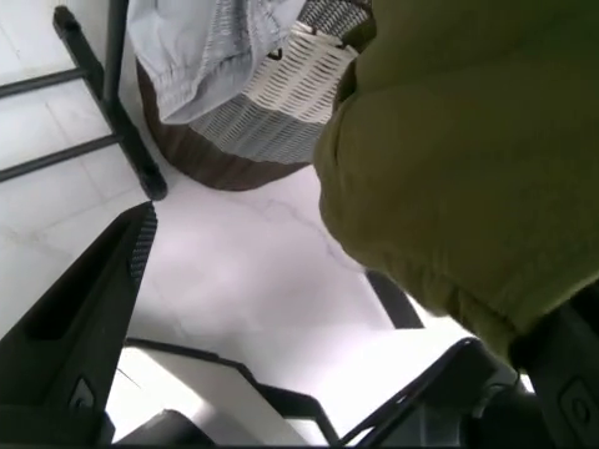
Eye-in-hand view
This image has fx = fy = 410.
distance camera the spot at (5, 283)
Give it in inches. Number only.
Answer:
24.3
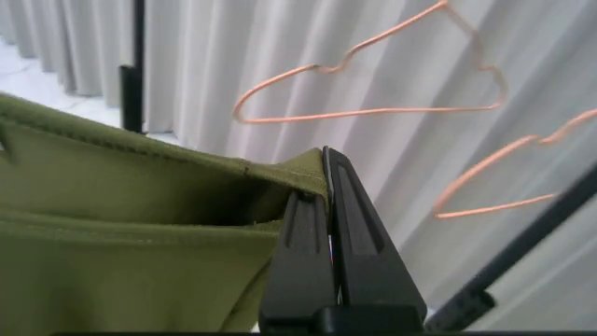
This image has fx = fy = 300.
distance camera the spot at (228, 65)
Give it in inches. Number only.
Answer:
48.6
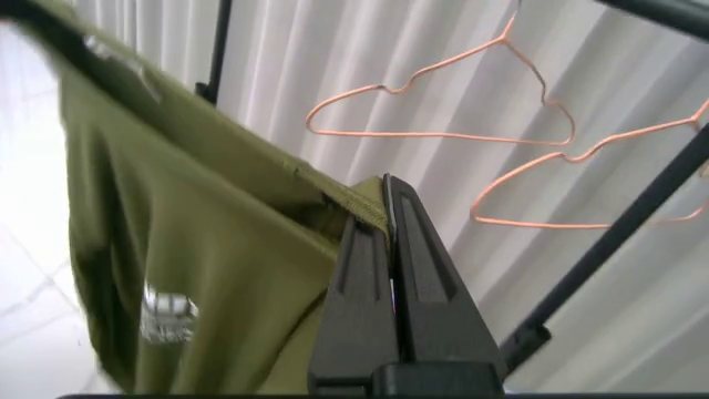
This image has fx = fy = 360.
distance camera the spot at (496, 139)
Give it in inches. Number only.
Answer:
40.2
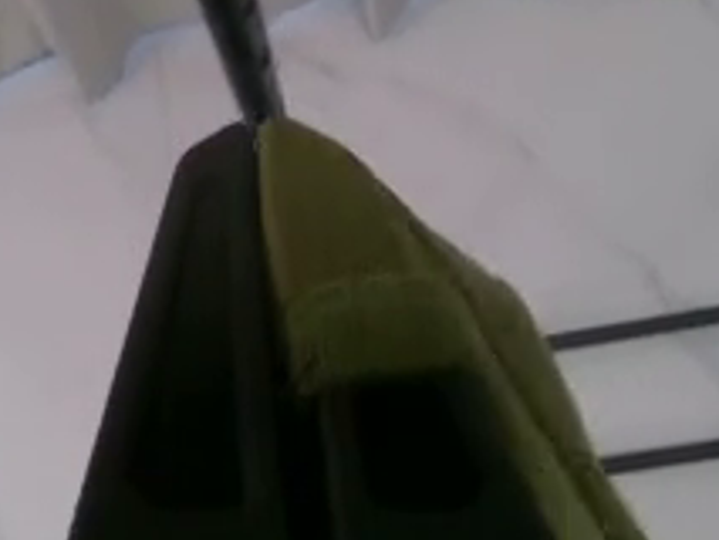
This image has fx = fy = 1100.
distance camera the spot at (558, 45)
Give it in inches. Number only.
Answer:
57.0
